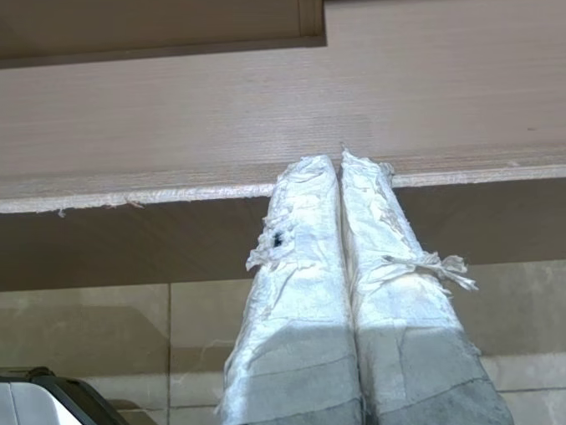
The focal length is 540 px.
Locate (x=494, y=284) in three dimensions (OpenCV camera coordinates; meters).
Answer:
(0.258, 0.087, 0.644)

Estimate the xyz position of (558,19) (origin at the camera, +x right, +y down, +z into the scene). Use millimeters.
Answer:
(235, -164, 446)

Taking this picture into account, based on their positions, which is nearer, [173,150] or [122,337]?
[173,150]

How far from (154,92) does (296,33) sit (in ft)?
0.432

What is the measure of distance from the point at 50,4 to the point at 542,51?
39.7cm

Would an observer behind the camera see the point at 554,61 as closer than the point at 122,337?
Yes

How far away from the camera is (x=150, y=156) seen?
0.446 metres

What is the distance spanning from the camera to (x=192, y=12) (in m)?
0.420

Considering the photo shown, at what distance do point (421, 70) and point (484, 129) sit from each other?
0.235 feet

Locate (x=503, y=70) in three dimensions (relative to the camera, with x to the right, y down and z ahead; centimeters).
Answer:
(18.4, -11.8, 43.9)

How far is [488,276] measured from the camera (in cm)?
64.7

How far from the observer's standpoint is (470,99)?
436mm

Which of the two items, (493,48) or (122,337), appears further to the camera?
(122,337)

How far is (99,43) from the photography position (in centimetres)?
45.7

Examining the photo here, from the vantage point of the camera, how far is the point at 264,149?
1.439 ft

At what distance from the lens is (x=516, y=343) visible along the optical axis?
0.626 m

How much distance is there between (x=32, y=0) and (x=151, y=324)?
1.302ft

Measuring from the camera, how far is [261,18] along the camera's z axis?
1.418 feet

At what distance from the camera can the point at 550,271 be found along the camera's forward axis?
0.644 meters

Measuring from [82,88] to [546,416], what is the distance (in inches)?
23.79

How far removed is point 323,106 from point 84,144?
20.4 cm
